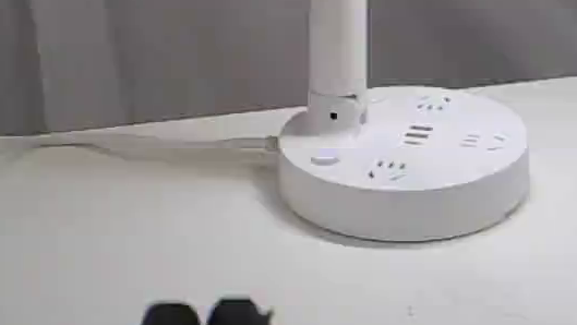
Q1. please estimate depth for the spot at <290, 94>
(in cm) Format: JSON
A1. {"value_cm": 136.4}

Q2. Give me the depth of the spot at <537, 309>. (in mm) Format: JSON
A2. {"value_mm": 478}

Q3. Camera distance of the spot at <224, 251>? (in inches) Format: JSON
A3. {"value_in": 21.3}

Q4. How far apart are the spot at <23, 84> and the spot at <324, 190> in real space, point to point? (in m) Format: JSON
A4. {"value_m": 0.918}

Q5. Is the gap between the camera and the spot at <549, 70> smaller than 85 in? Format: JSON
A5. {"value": true}

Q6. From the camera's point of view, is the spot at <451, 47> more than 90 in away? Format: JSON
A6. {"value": false}

